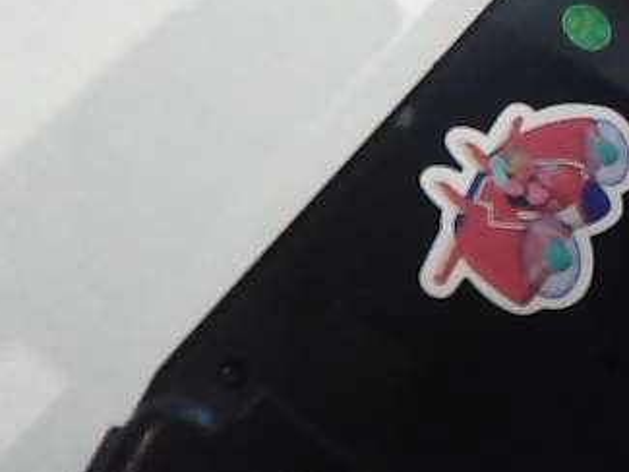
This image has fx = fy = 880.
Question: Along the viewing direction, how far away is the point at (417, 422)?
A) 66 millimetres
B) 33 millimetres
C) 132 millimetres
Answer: C

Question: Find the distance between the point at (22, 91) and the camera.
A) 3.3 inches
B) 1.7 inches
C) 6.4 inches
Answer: C

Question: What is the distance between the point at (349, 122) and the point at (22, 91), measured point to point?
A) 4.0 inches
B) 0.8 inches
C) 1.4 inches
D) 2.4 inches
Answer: D

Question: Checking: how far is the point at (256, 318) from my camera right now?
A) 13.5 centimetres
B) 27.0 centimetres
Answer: A

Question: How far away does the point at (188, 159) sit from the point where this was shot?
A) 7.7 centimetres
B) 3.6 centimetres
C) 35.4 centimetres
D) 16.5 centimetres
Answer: D

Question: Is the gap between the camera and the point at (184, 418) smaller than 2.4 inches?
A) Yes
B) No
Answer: B

